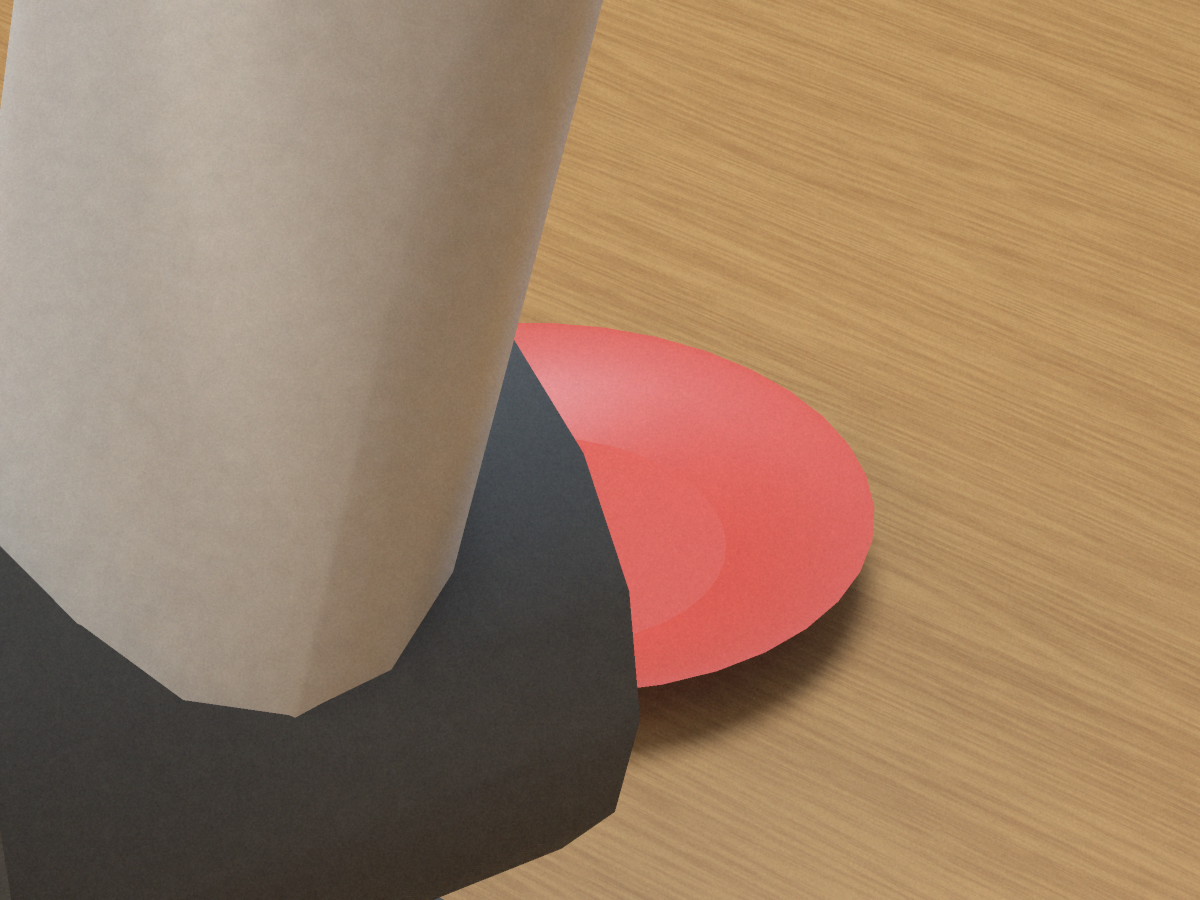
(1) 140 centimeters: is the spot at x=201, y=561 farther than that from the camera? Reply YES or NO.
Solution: NO
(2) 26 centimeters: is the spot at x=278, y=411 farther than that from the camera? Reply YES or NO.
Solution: YES
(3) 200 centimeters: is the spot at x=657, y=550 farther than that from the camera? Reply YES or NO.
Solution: NO
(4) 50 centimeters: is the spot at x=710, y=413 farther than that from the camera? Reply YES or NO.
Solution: YES
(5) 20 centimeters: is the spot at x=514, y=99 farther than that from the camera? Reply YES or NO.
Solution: YES
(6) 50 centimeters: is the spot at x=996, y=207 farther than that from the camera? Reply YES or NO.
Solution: YES
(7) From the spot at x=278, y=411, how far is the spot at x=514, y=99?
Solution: 5.9 centimeters
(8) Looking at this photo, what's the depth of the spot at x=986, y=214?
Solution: 102.8 centimeters
